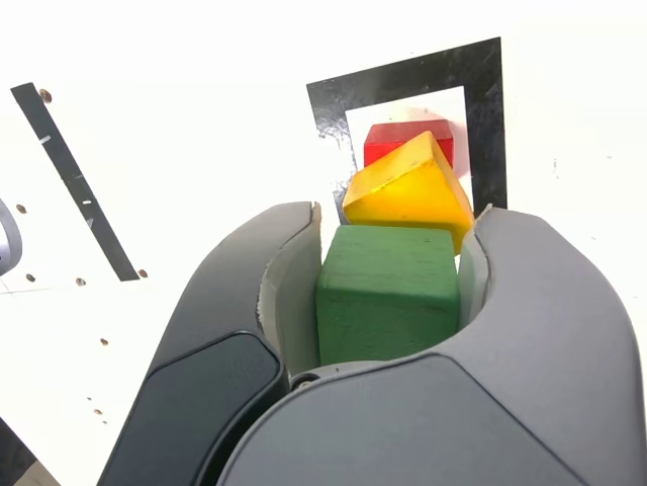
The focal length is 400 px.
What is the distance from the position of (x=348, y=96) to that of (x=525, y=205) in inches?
4.53

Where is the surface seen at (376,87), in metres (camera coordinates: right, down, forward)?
(0.029, -0.082, 0.207)

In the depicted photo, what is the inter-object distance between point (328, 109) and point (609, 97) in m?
0.137

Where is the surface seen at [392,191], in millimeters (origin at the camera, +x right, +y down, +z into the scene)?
(24, -17, 134)

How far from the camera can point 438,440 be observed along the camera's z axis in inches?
2.02

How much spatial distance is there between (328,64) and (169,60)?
0.302 feet

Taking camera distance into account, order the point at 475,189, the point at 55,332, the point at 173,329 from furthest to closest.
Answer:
the point at 55,332
the point at 475,189
the point at 173,329

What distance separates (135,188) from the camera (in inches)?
10.63

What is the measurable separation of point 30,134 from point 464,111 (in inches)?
11.01

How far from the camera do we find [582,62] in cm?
18.2

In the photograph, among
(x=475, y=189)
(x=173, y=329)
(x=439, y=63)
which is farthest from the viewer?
(x=475, y=189)

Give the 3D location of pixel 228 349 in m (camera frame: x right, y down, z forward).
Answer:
(-0.017, 0.019, 0.071)

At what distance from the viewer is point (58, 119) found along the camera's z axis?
0.843 feet

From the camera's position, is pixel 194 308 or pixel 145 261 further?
pixel 145 261

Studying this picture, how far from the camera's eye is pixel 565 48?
0.594ft

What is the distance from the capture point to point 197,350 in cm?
7.2

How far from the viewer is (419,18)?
0.188 meters

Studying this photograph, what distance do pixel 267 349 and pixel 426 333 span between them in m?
0.052

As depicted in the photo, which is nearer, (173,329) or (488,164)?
(173,329)

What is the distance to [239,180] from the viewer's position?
250 mm

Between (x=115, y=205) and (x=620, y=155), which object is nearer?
(x=620, y=155)

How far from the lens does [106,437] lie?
1.464ft

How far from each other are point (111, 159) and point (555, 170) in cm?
27.1
